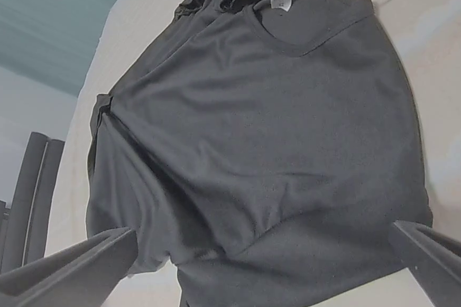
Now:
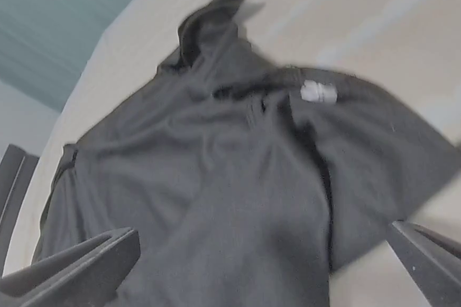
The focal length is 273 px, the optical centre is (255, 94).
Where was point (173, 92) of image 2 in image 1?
[190, 25]
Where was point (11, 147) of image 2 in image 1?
[34, 134]
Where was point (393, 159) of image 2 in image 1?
[326, 14]
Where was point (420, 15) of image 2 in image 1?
out of view
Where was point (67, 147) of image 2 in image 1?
[100, 96]
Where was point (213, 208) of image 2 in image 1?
[227, 77]
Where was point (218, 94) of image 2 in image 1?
[222, 7]
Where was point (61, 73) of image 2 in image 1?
[72, 57]
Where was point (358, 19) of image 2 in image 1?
out of view
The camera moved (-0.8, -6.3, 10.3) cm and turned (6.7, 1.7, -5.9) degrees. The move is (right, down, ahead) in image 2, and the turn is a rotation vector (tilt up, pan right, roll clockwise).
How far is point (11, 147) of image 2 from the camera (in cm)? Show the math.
Same point in image 1: (34, 134)
Lens distortion: too large to triangulate
Estimated depth ~ 173.1 cm
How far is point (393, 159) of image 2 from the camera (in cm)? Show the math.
Same point in image 1: (326, 14)
Lens distortion: too large to triangulate
Estimated depth ~ 11.7 cm
